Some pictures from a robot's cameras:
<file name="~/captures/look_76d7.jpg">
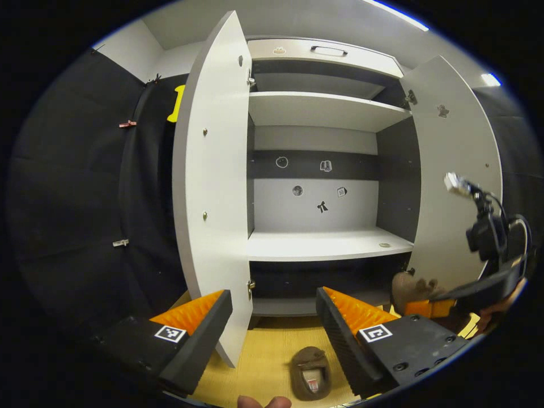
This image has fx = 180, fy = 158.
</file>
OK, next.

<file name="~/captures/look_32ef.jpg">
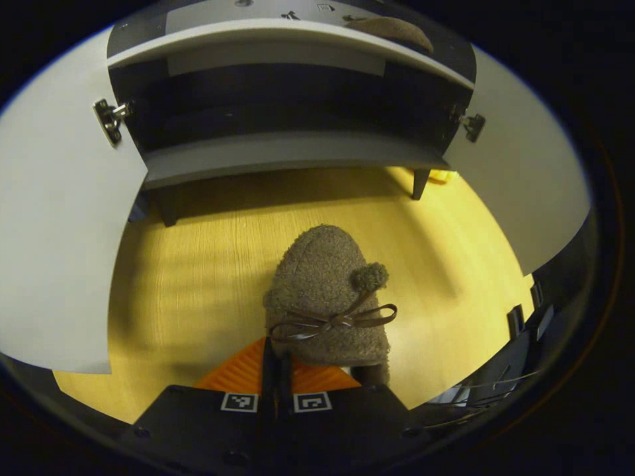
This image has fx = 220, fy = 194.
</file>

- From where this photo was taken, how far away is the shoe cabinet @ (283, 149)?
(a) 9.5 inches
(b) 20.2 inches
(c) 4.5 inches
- (a) 9.5 inches
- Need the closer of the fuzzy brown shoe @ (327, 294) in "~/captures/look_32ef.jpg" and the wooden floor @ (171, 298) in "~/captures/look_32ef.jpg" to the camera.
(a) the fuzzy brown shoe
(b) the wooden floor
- (a) the fuzzy brown shoe
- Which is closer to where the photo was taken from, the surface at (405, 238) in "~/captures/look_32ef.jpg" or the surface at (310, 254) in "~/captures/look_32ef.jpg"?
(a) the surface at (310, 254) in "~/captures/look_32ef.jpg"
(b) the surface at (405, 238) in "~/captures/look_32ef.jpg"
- (a) the surface at (310, 254) in "~/captures/look_32ef.jpg"
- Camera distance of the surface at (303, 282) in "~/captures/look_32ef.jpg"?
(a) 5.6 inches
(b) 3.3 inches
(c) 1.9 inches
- (a) 5.6 inches
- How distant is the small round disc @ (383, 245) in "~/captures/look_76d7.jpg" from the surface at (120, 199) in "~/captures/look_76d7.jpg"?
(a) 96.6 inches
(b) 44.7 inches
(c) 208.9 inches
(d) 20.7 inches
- (b) 44.7 inches
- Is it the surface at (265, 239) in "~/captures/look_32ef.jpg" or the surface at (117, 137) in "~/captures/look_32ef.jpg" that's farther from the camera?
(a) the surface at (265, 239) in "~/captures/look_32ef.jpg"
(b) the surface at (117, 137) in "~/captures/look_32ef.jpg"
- (a) the surface at (265, 239) in "~/captures/look_32ef.jpg"
